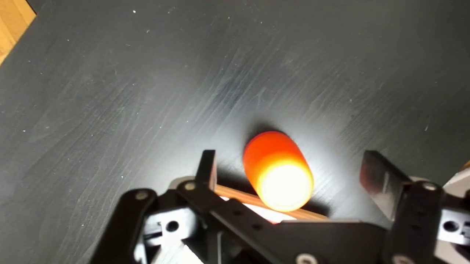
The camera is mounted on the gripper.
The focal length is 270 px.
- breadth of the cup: 6 centimetres.
